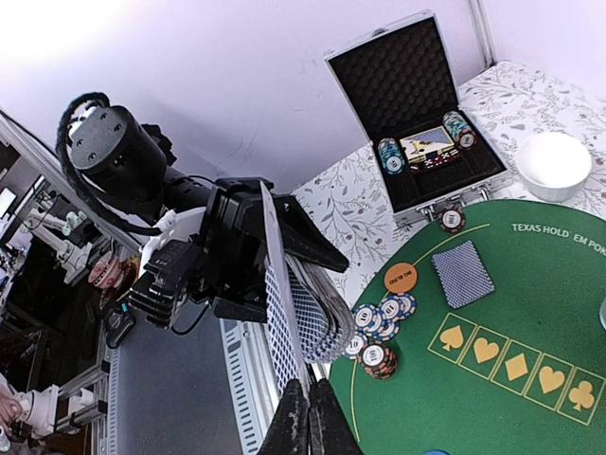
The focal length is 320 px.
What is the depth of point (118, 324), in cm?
67.7
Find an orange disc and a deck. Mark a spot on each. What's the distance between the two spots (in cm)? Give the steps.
Orange disc: at (400, 277), depth: about 44.1 cm
Deck: at (331, 307), depth: about 17.5 cm
Difference across the image: about 12.3 cm
Depth difference = 44.1 - 17.5 = 26.6 cm
Straight-line distance = sqrt(difference across the image^2 + depth difference^2) = sqrt(12.3^2 + 26.6^2) = 29.3 cm
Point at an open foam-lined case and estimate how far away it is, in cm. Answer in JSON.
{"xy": [417, 114], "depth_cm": 58.5}
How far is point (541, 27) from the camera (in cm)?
46.0
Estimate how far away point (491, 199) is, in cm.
42.5
